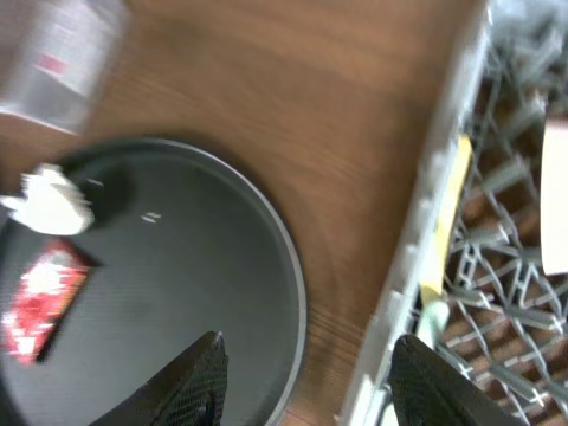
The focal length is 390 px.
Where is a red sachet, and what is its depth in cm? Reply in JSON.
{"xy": [53, 278], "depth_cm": 39.6}
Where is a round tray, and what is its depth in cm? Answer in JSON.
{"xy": [187, 244], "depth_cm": 40.4}
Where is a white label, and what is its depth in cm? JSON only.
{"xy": [73, 51], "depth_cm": 38.0}
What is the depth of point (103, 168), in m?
0.422
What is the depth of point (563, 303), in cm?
34.9
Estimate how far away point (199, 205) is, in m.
0.408
